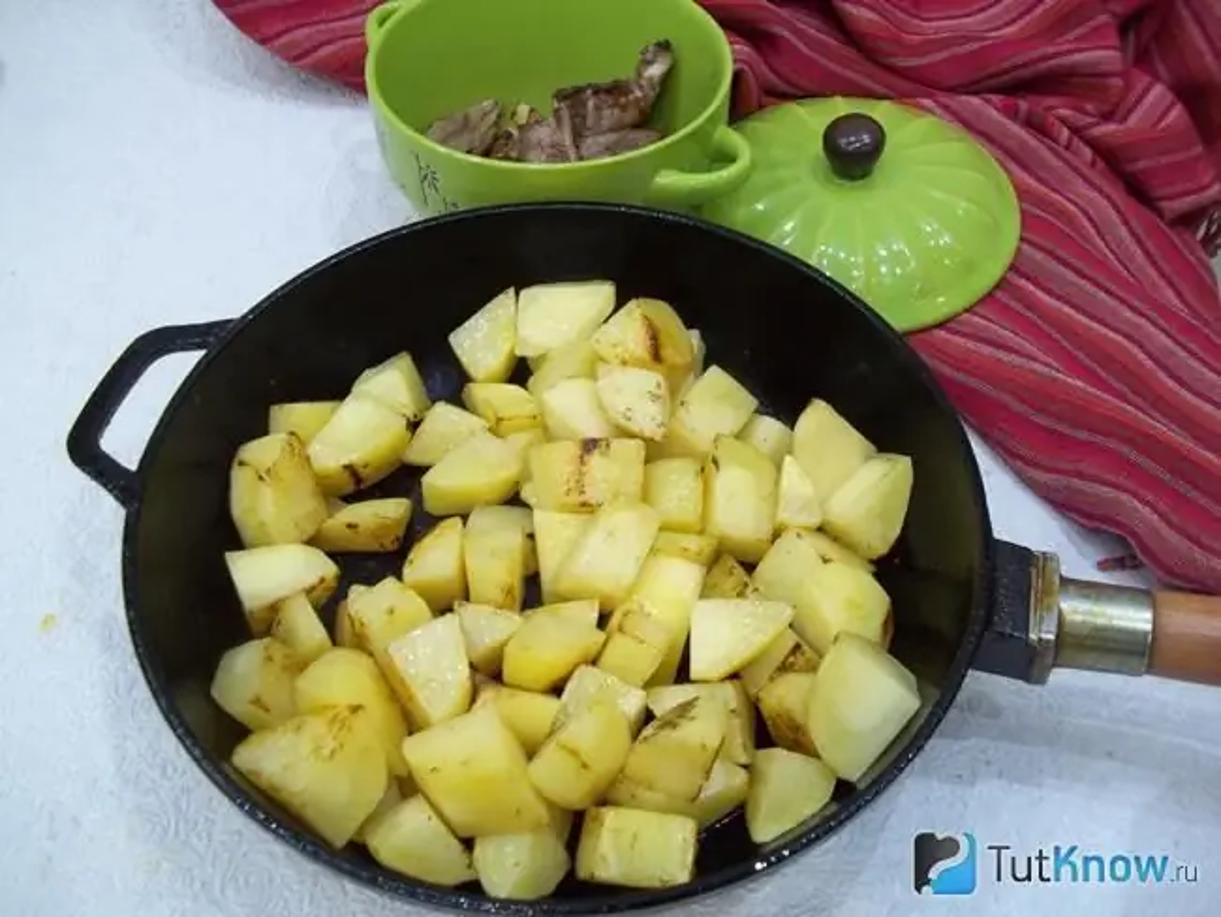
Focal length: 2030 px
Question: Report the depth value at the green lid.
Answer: 747 mm

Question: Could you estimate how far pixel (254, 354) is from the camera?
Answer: 680 mm

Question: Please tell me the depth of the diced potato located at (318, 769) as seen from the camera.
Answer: 587 mm

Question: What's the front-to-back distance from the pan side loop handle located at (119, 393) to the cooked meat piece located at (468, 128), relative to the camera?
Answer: 100 mm

